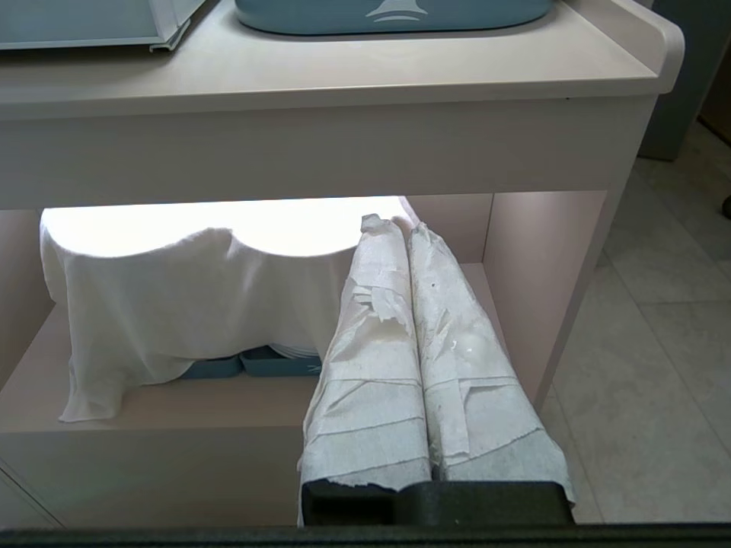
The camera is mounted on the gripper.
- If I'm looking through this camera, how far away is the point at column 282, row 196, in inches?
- approx. 18.0 inches
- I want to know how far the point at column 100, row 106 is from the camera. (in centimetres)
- approx. 38.5 centimetres
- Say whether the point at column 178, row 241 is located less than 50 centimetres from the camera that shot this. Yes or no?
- no
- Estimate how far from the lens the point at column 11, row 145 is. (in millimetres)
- approx. 410 millimetres
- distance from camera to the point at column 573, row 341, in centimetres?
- approx. 132.5 centimetres
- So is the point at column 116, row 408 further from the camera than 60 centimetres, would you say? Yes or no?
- yes
